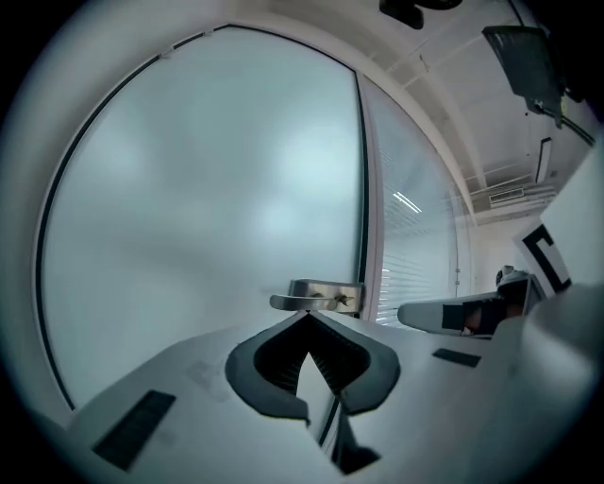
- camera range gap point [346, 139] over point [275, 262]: 5.0 inches.
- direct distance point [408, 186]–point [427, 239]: 10.1 inches.
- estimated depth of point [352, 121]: 16.8 inches.
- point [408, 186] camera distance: 19.9 inches.
